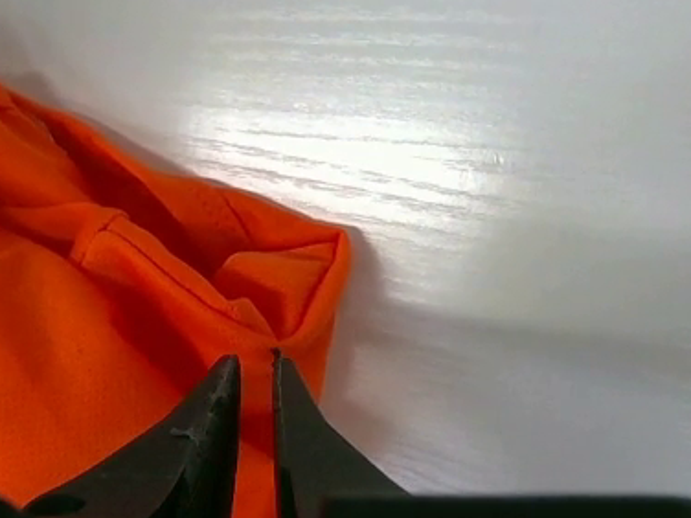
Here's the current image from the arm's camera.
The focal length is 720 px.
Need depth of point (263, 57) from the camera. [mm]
195
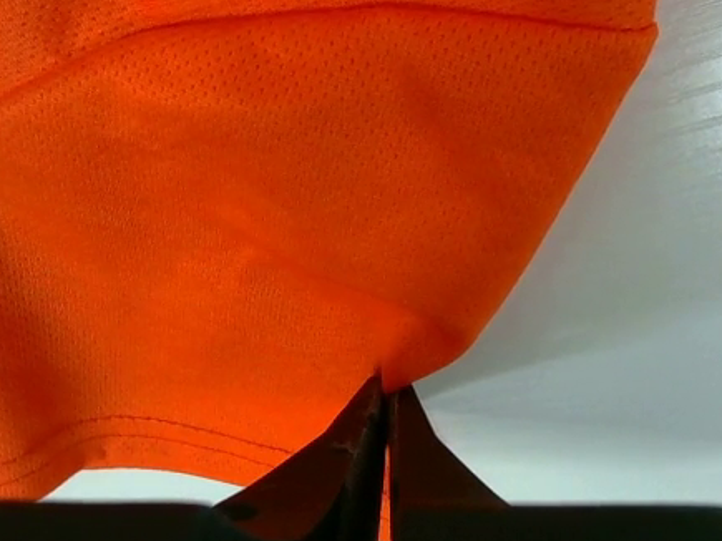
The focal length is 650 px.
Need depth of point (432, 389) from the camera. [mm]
145
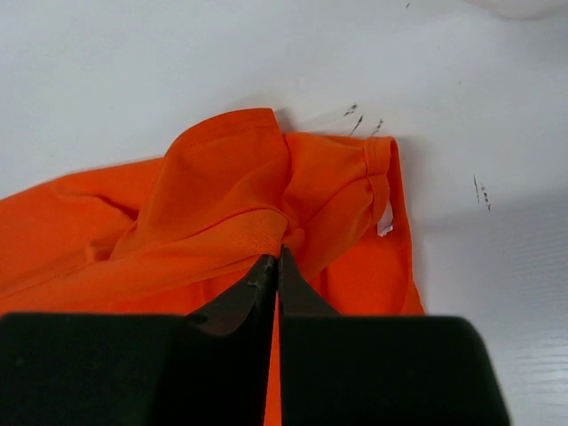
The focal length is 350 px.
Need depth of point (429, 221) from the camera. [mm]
221
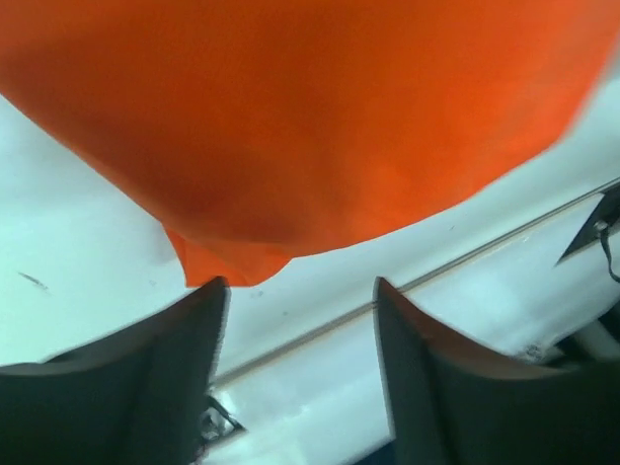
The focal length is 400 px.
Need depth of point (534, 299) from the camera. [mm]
545
